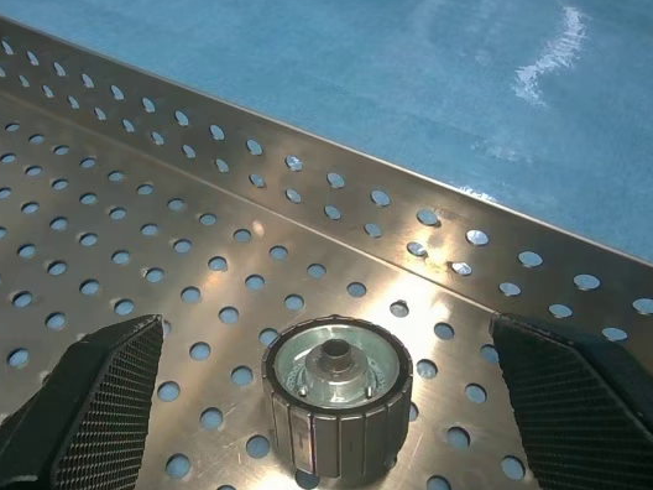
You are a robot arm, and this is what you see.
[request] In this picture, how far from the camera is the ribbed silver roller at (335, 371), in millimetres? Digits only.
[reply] 127
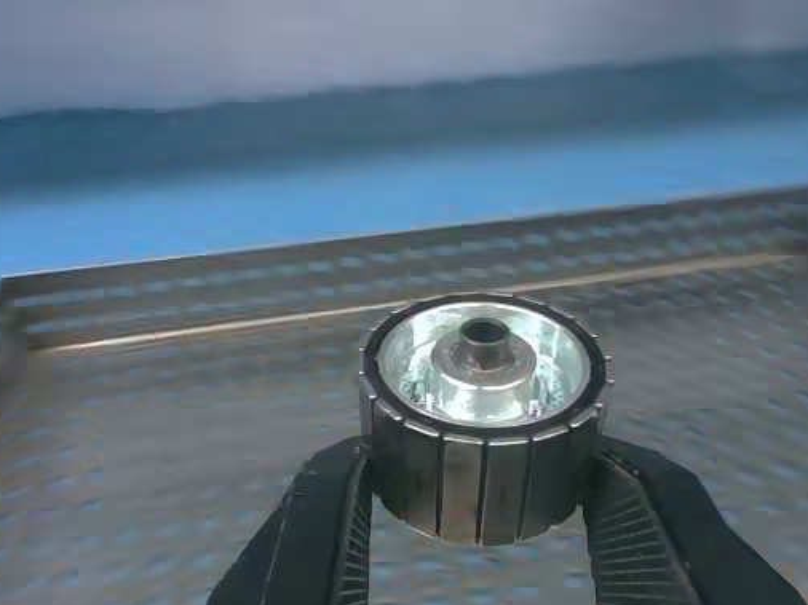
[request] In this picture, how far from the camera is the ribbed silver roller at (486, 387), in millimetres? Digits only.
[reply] 87
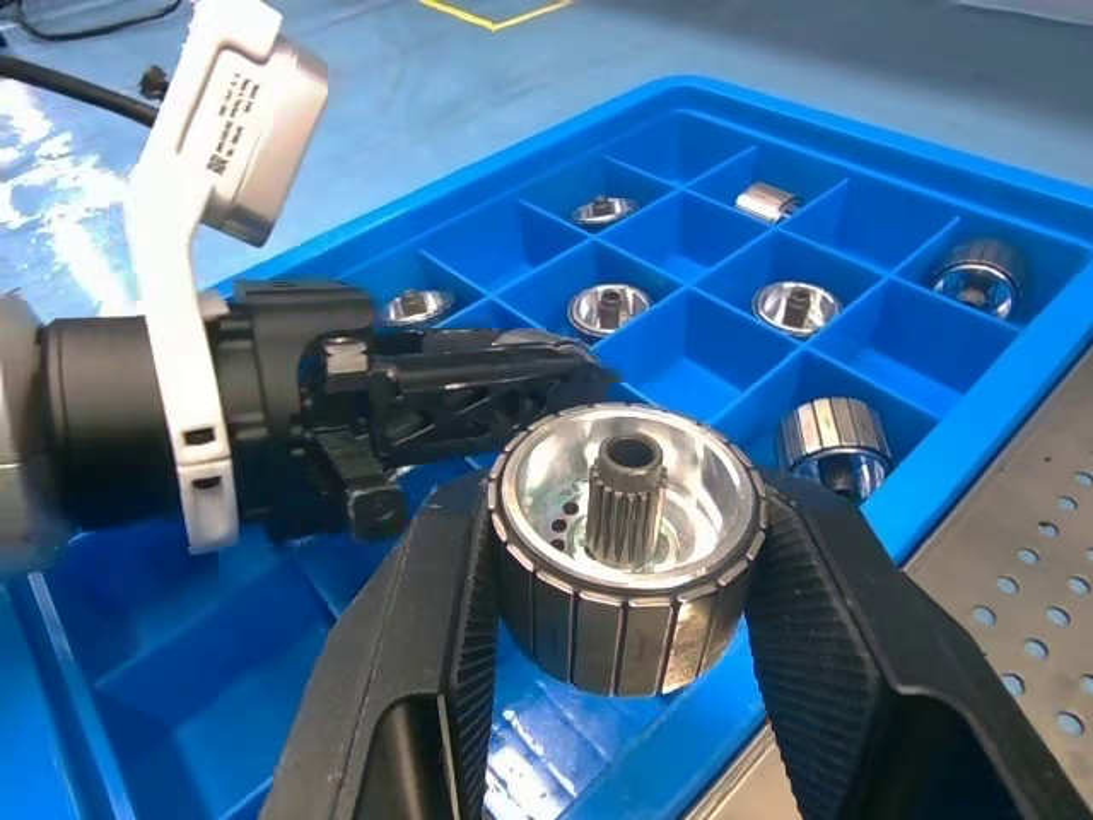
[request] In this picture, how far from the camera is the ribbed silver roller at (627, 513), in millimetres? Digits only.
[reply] 80
